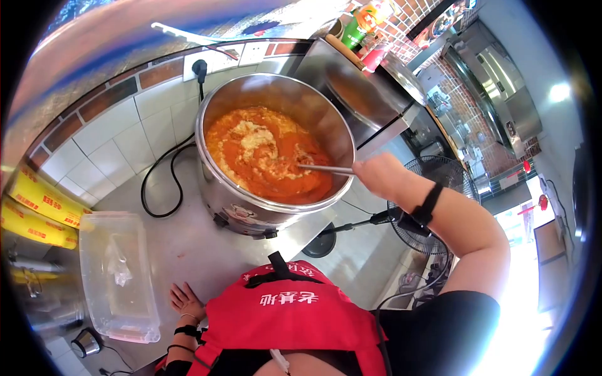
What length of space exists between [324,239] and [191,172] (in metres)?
1.274

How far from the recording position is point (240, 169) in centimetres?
49.2

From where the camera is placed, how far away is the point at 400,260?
6.425ft

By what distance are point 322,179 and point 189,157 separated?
0.502 metres

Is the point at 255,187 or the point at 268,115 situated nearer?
the point at 255,187

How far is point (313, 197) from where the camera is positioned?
1.676ft

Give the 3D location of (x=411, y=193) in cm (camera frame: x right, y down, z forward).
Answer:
(19.4, 0.3, 27.6)

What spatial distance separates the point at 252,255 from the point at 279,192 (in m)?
0.294

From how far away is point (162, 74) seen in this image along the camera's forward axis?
1.070 feet

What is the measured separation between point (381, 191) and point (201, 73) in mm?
494

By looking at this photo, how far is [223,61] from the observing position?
0.426 metres

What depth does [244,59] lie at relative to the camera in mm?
463

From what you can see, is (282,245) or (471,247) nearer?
(471,247)

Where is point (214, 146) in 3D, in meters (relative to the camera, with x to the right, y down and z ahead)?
(-0.220, -0.125, 0.491)

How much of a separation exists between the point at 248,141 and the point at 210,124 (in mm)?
130

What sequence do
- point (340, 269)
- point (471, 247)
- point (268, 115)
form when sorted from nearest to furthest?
1. point (471, 247)
2. point (268, 115)
3. point (340, 269)

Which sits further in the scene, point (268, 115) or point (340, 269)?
point (340, 269)

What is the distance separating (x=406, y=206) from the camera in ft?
0.932

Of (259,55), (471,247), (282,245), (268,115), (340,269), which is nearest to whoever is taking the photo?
(471,247)

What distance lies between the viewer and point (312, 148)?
65.1 centimetres

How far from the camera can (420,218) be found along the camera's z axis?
0.268 metres

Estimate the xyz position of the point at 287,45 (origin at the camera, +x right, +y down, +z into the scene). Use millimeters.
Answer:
(-22, -501, 522)

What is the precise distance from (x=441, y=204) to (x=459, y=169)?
322.0 cm
